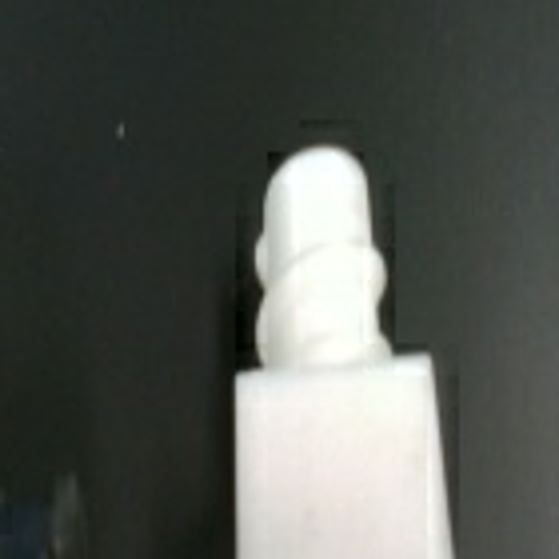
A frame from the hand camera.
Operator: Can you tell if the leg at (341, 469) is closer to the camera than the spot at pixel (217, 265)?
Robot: yep
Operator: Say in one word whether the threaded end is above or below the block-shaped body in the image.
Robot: Above
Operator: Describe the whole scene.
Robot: A white piece with a block-shaped body and a rounded, screw-threaded end lies against a plain dark background. A small pale speck is visible at the upper left, and a blurry dark bluish object is partly in view at the lower left corner. The image is soft and low in detail.
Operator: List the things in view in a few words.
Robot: White threaded piece, dark surface, blurry dark blue object
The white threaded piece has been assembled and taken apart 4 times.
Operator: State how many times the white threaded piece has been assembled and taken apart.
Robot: The white threaded piece has been assembled and taken apart 4 times.
